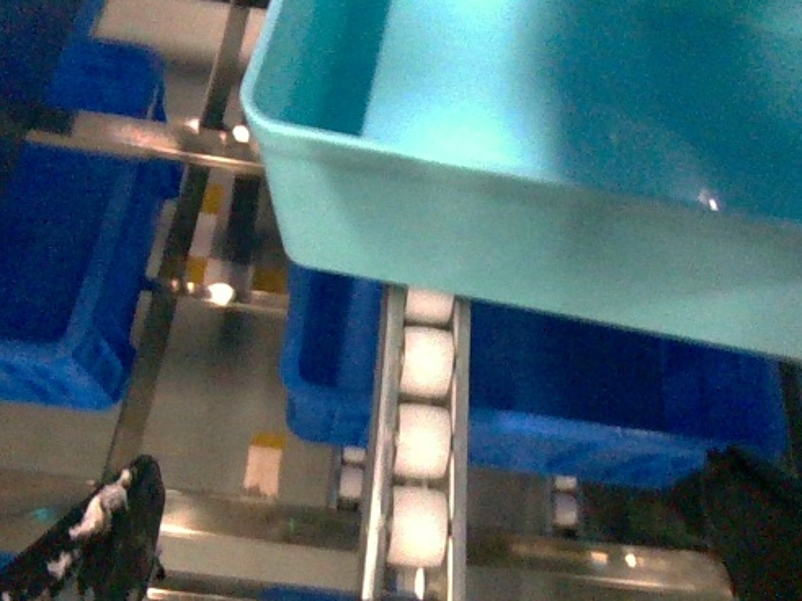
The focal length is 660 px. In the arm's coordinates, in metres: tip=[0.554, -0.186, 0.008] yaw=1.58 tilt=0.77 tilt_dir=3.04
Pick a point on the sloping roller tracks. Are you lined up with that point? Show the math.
Sloping roller tracks: at (420, 471)
Where the gripper would land if lowered straight down: (360, 479)
Offset right in the image: about 0.024 m
Offset up in the image: about 0.003 m
Image right, in the arm's axes = (cos(yaw), sin(yaw)) = (cos(1.58), sin(1.58)) = (-0.009, 1.000)
Image up, in the arm's axes = (-sin(yaw), cos(yaw)) = (-1.000, -0.009)
Move = offset right * image right + offset up * image up = 0.024 * (-0.009, 1.000) + 0.003 * (-1.000, -0.009) = (-0.003, 0.024) m
Goal = tip + move = (0.554, -0.186) + (-0.003, 0.024) = (0.551, -0.162) m
Length of the move = sqrt((-0.003)^2 + 0.024^2) = 0.024 m
Lined up (within 0.02 m)? 0.024 >= 0.02, so no
